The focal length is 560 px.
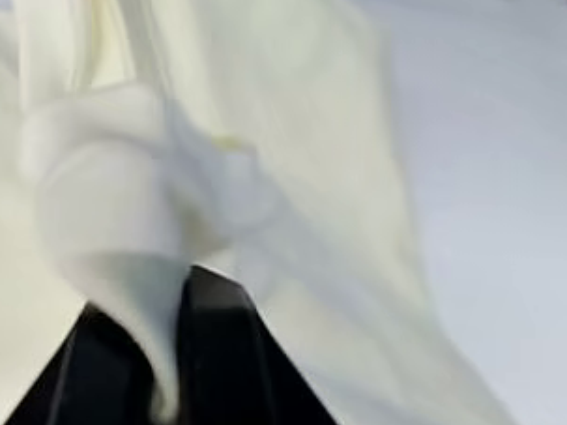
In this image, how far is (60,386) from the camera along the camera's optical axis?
0.06 meters

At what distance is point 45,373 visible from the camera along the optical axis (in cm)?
6.0

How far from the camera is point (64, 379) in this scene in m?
0.06

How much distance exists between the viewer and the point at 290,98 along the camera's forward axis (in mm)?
284

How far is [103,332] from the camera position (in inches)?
2.56

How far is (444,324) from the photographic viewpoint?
247mm

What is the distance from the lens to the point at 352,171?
0.27 m

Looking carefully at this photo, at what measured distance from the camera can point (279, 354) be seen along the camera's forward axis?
0.07 metres

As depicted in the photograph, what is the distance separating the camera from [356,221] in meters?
0.25

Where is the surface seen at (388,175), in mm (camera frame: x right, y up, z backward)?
(49, 17, -281)

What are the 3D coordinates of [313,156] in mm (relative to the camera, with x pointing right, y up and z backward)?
(13, 25, -266)
